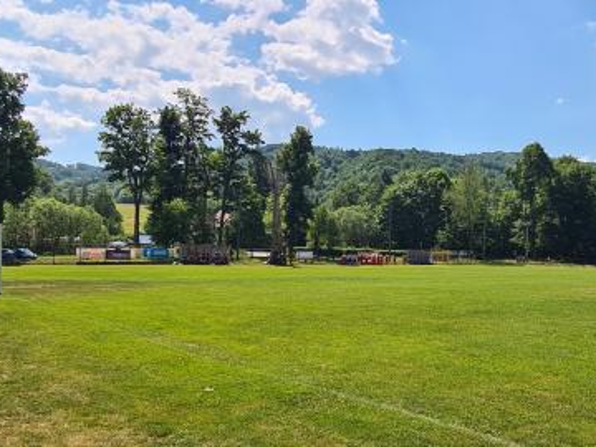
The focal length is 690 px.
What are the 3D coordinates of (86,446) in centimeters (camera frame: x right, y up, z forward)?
(-216, -228, 713)

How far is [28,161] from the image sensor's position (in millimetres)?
68342

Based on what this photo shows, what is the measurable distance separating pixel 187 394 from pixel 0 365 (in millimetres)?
3850

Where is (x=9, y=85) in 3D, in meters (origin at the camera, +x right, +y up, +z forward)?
(-27.63, 13.22, 66.75)

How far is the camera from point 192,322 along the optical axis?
55.8 feet

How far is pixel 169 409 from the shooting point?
27.7ft

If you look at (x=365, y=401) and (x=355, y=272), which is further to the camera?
(x=355, y=272)

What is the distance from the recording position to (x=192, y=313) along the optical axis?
19.0m

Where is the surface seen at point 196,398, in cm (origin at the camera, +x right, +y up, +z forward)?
(-133, -228, 904)

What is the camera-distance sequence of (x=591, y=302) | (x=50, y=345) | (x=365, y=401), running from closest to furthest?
(x=365, y=401), (x=50, y=345), (x=591, y=302)

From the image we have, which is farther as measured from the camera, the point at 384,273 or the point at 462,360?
the point at 384,273

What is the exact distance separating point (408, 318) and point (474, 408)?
948 centimetres

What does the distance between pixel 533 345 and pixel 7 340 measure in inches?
411

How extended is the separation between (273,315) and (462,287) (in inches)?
629

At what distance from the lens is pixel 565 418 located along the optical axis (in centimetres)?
815

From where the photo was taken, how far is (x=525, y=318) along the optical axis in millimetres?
18340

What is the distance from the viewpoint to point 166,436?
747 centimetres

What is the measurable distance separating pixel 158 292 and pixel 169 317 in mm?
9522

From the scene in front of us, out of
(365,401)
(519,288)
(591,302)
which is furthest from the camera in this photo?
(519,288)

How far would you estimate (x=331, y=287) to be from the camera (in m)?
31.8

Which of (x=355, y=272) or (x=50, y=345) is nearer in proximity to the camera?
(x=50, y=345)

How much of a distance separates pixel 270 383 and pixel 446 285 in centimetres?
2483

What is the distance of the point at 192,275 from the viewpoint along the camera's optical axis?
42.8 metres
